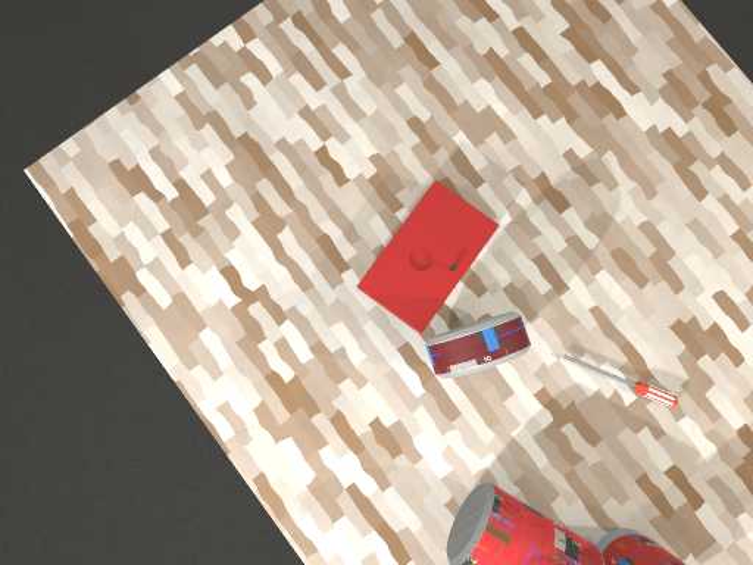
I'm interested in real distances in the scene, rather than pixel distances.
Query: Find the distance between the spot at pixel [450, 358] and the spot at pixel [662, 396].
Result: approximately 214 millimetres
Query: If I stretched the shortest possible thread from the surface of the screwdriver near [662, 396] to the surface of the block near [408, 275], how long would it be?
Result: approximately 120 millimetres
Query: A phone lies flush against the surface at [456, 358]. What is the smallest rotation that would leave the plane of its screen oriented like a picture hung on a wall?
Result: approximately 53 deg
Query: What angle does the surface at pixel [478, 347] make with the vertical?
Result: approximately 80 deg
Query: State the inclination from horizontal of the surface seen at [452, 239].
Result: approximately 0 deg
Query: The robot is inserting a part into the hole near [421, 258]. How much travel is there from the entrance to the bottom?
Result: approximately 3 millimetres
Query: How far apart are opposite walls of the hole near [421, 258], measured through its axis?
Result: approximately 22 millimetres
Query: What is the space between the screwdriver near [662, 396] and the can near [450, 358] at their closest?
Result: approximately 51 millimetres
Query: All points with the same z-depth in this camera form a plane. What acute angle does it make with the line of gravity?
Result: approximately 84 deg
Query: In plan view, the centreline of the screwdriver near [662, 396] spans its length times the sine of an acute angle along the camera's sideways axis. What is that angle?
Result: approximately 68 deg
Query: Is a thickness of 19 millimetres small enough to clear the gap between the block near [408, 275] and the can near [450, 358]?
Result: nope
